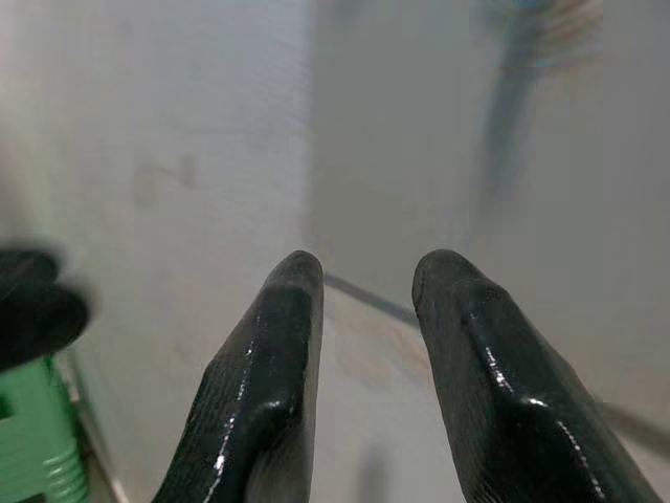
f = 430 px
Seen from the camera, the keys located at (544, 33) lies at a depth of 0.104 meters.
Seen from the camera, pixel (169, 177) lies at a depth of 0.306 meters.
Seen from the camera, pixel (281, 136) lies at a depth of 0.198 meters.
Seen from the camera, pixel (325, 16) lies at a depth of 0.162 meters.
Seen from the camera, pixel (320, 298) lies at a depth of 0.085 meters.
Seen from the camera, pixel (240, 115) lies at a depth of 0.222 meters.
